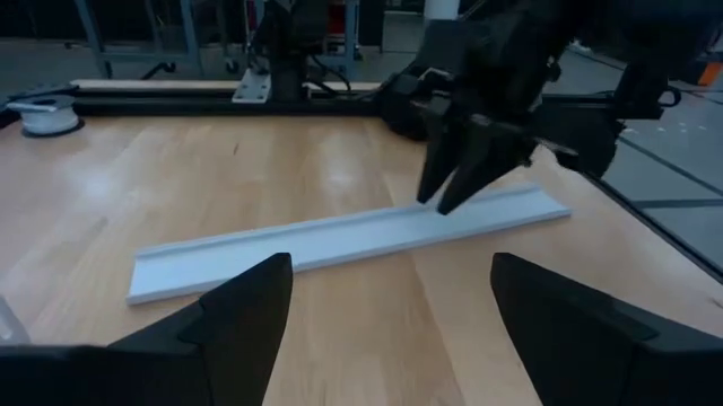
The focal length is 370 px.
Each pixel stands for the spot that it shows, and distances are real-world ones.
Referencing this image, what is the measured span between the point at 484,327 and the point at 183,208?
11.00 inches

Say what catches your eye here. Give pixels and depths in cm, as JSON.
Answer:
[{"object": "wide flat white strip", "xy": [338, 236], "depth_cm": 32.1}]

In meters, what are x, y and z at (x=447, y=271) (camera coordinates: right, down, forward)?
(0.067, 0.052, 0.292)

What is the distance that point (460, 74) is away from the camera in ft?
0.93

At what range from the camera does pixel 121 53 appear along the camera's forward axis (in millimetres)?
2451

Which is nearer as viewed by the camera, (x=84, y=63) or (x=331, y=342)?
(x=331, y=342)

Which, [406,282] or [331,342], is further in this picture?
[406,282]

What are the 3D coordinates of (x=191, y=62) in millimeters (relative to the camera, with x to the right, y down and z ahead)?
(-1160, -967, 2435)

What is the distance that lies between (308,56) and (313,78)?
42mm

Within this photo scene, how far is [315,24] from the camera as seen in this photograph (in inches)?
19.60

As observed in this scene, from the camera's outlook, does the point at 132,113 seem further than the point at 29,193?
Yes

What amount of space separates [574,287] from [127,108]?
1.961ft

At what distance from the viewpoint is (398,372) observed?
0.21 metres

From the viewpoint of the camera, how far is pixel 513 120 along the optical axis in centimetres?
27.5

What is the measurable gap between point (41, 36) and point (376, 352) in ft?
16.03

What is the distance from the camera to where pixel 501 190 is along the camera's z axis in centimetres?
40.3

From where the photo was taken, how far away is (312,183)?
1.292 ft

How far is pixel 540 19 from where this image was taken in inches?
10.40
